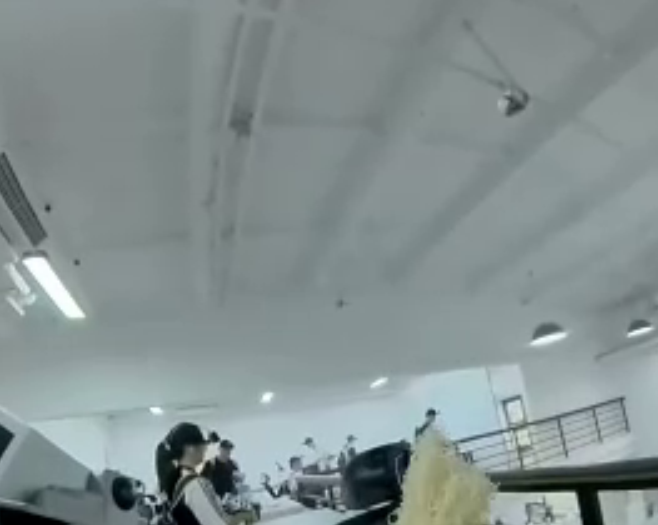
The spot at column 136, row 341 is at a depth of 4.66 m.
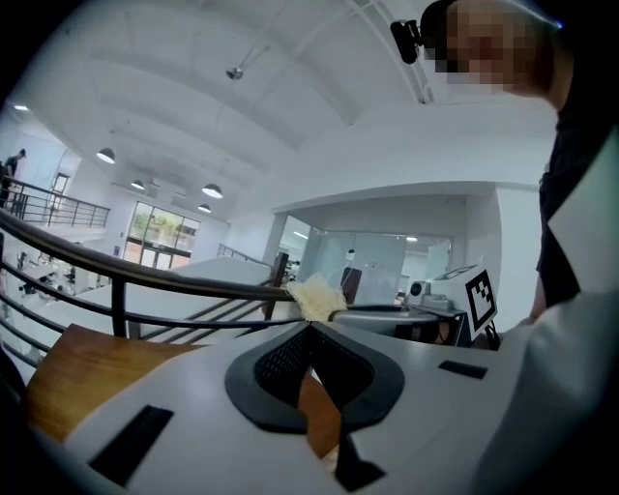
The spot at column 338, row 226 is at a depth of 4.10 m.
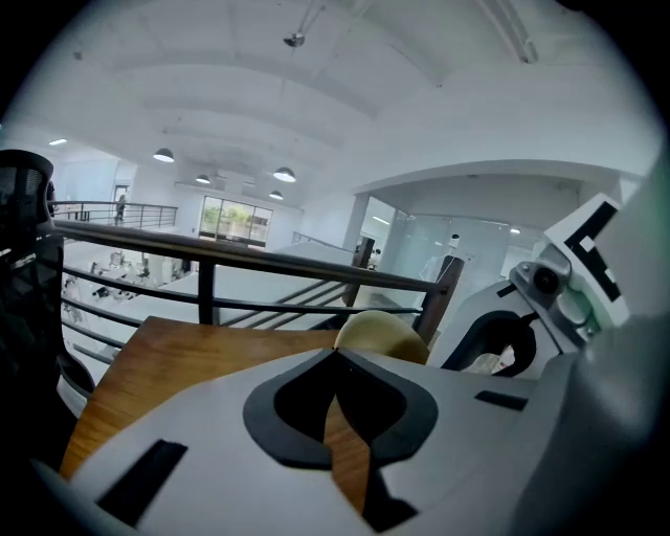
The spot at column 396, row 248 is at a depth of 4.21 m.
